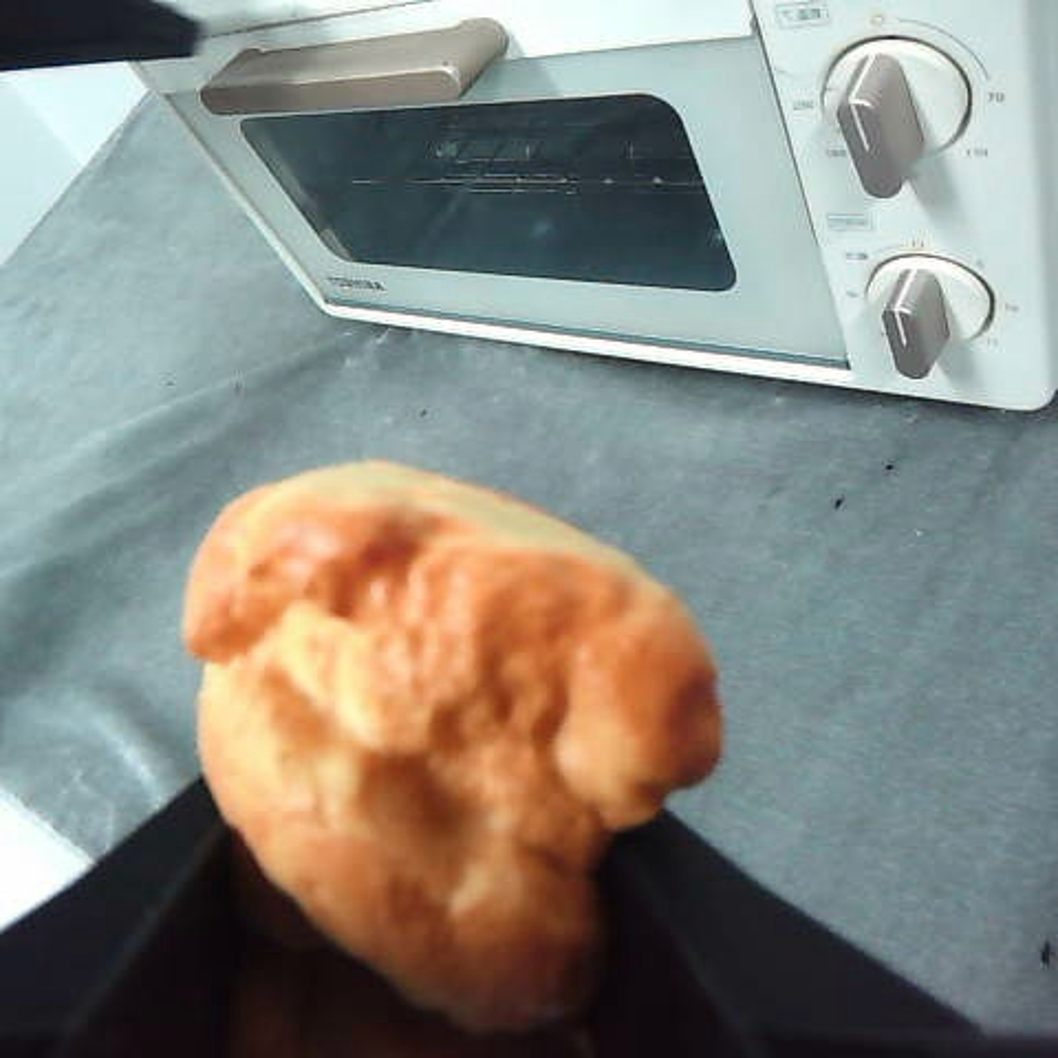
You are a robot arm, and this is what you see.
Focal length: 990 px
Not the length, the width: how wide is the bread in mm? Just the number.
43
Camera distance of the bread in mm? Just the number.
81
